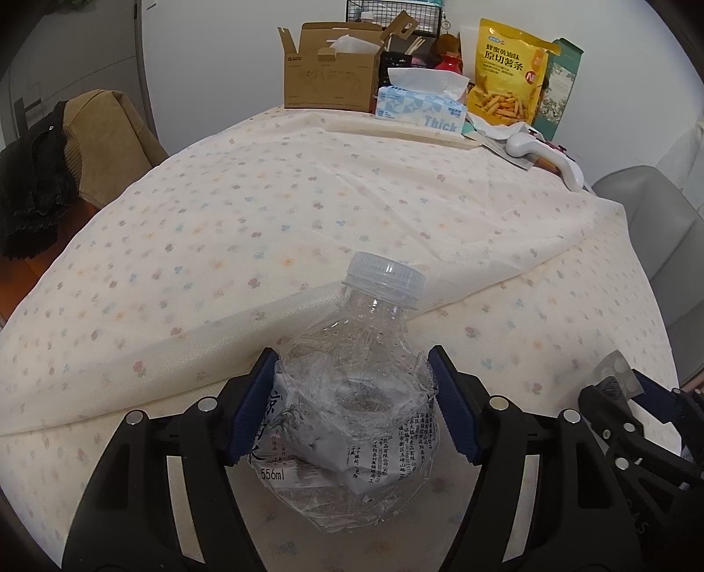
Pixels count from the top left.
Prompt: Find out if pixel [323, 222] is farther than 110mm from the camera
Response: Yes

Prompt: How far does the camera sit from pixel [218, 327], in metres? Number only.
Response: 0.132

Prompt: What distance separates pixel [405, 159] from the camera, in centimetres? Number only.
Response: 28.1

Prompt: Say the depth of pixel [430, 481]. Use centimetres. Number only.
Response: 9.4

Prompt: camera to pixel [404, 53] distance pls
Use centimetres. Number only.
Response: 50.0

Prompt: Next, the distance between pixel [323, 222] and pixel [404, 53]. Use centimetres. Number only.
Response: 63.9

